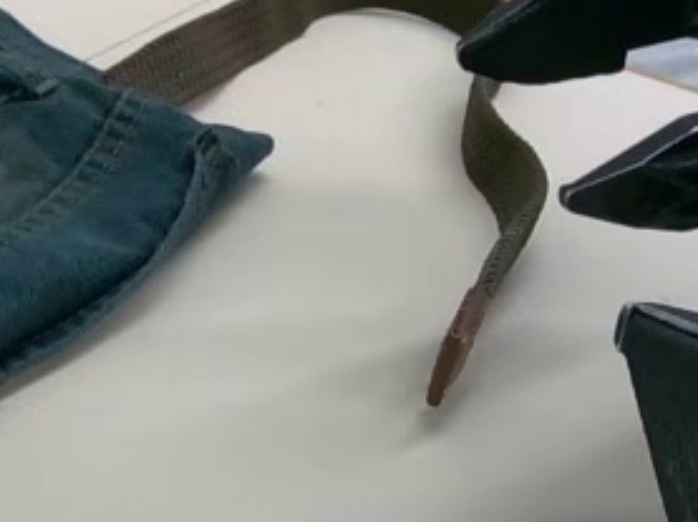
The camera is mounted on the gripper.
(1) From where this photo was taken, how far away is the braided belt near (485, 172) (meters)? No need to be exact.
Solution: About 0.41 meters
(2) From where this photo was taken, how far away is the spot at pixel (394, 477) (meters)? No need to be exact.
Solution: About 0.25 meters
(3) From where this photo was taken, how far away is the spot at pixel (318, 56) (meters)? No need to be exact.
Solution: About 0.53 meters
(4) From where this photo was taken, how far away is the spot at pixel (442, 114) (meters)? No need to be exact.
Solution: About 0.49 meters
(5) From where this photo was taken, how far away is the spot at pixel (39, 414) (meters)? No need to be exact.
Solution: About 0.25 meters
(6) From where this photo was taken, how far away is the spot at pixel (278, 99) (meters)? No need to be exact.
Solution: About 0.47 meters
